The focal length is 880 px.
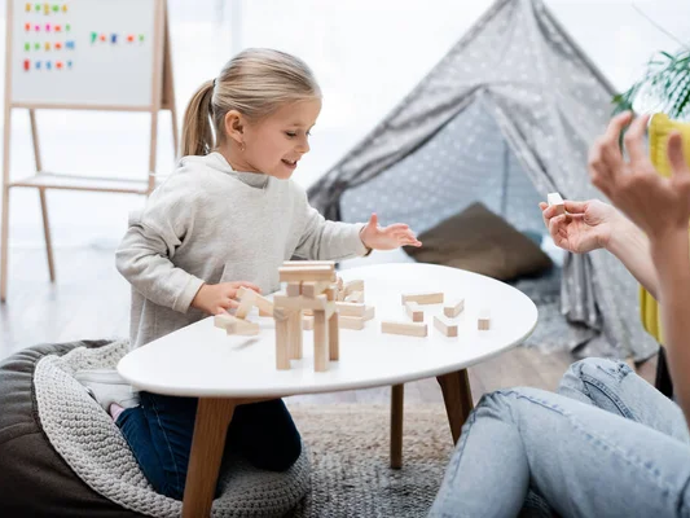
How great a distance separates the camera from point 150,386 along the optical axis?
3.42 ft

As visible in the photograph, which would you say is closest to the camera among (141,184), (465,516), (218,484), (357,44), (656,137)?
(465,516)

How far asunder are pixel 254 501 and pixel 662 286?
2.70 feet

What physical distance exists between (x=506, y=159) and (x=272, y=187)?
2108mm

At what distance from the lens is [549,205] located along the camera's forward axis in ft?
4.65

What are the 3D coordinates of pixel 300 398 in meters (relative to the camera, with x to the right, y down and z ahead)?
(-0.11, 0.35, 2.20)

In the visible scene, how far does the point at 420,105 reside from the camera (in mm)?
3037

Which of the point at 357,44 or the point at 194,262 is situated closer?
the point at 194,262

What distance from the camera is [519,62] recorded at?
2.97 meters

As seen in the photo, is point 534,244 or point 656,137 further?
point 534,244

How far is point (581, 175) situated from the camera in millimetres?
2809

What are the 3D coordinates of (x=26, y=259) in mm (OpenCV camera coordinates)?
(-1287, 3, 3562)

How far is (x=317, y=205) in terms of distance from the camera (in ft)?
9.89

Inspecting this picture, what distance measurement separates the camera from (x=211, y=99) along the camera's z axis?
1574 millimetres

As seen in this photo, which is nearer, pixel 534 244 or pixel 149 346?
pixel 149 346

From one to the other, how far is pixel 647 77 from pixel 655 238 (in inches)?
74.5

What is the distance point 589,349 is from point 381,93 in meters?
1.61

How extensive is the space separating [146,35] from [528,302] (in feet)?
6.40

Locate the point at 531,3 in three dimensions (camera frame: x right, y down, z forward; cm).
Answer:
(62, -85, 295)

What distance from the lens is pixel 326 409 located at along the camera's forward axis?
2099 mm

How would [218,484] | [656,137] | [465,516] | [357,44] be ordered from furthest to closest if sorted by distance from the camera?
1. [357,44]
2. [656,137]
3. [218,484]
4. [465,516]

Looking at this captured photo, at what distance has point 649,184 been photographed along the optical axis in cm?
83

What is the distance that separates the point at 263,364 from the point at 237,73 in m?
0.58
